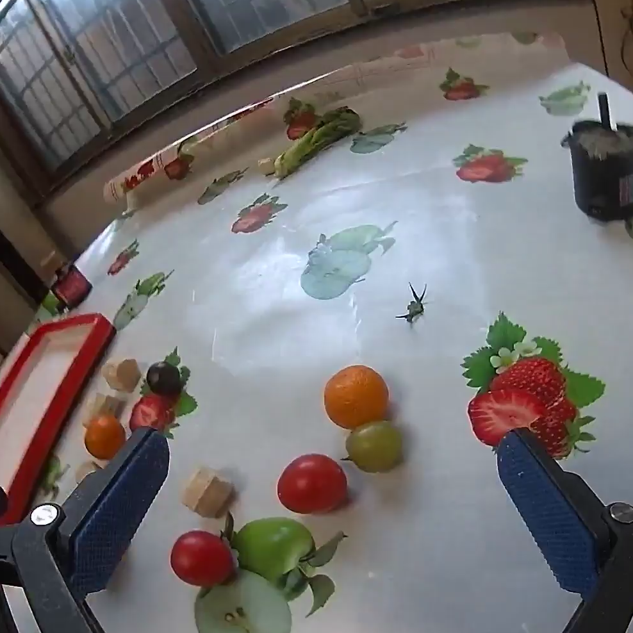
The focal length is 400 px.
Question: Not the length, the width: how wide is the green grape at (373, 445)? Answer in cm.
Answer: around 2.8 centimetres

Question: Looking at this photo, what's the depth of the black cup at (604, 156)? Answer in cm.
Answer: around 20.6 centimetres

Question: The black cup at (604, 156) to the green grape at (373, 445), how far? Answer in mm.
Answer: around 240 millimetres

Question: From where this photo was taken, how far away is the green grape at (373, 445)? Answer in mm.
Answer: around 181 millimetres

